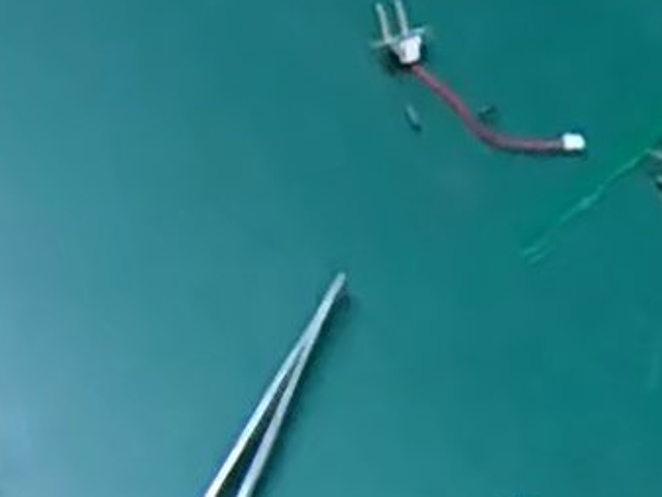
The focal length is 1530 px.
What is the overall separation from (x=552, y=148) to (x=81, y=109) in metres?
0.121

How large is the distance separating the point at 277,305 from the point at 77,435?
5.6cm

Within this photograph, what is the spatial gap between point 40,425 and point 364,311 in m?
0.078

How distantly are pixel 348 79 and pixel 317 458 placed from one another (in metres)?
0.117

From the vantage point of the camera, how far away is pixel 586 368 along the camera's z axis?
34.5 centimetres

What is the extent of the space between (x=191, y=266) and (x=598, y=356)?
0.096 m

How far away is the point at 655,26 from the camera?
41.3 centimetres

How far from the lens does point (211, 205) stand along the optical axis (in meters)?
0.373

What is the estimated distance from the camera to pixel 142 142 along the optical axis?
1.278ft

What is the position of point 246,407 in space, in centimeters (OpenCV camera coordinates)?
(-1.8, 3.4, 32.2)

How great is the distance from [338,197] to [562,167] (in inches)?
2.19

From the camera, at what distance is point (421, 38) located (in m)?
0.402

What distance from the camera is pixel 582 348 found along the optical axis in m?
0.349

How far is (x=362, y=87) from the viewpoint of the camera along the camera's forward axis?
396 mm

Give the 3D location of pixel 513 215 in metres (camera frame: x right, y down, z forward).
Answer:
(0.043, -0.008, 0.372)

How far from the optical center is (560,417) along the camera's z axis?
1.102ft

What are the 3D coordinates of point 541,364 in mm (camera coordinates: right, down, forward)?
(47, 26, 346)

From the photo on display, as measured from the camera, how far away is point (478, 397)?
1.111ft
